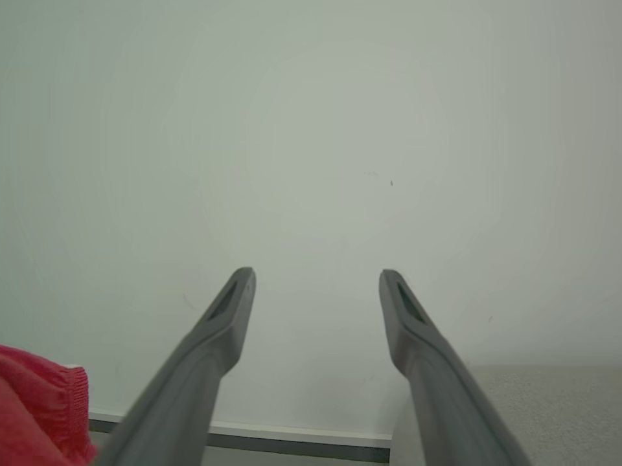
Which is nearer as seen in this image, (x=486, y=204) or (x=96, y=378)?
(x=486, y=204)

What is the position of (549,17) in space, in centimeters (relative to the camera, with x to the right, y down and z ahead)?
(34.9, -31.8, 45.9)

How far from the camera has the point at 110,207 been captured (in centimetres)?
64.6

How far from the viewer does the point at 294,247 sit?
0.597 m

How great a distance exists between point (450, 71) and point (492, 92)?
0.239 ft

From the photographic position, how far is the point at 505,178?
511mm

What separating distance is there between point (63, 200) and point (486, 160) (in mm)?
815

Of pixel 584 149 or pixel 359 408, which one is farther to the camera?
pixel 359 408

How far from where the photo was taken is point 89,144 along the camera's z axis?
0.627m

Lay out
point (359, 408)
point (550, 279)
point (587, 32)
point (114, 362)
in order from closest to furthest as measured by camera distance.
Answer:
point (587, 32) < point (550, 279) < point (359, 408) < point (114, 362)

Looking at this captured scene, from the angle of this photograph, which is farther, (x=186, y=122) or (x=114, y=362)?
(x=114, y=362)

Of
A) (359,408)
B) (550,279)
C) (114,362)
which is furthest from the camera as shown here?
(114,362)

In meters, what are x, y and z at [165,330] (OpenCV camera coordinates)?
(-0.322, 0.214, 0.682)

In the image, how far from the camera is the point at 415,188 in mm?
539

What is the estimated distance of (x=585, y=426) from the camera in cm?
29.1

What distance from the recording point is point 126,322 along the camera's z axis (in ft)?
2.280

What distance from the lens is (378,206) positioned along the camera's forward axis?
55.7 centimetres

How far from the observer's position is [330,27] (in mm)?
514

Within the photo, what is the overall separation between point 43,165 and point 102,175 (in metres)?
0.138

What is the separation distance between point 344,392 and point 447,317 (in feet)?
0.884

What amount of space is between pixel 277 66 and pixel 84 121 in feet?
1.282

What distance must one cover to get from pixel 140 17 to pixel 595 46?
2.381ft

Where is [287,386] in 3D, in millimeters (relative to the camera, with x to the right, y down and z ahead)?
(-55, 336, 663)
